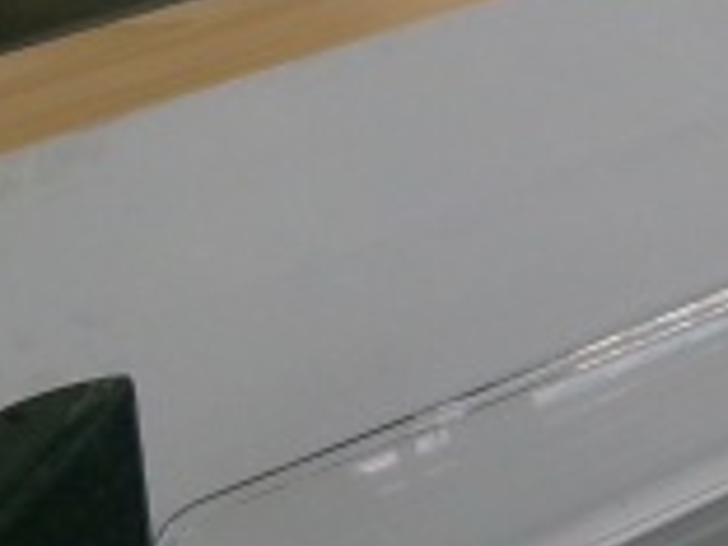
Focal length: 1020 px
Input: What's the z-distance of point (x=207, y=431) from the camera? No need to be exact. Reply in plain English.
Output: Looking through the camera, point (x=207, y=431) is about 27 centimeters away.
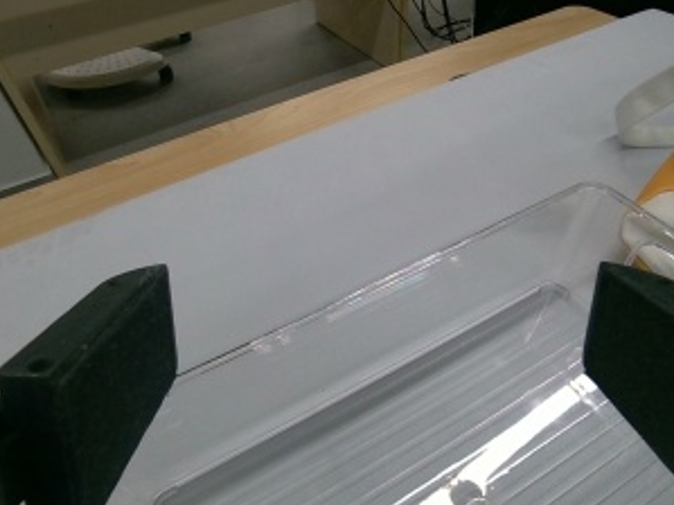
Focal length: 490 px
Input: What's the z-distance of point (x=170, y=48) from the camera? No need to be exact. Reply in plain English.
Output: Looking through the camera, point (x=170, y=48) is about 197 centimeters away.
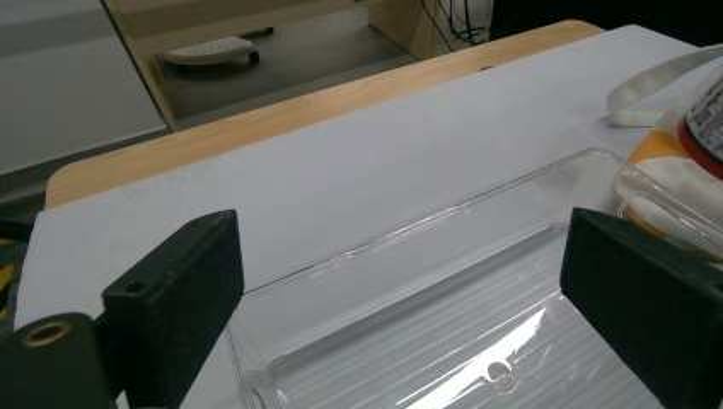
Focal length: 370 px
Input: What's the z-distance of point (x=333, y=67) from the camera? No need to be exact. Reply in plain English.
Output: Looking through the camera, point (x=333, y=67) is about 173 centimeters away.
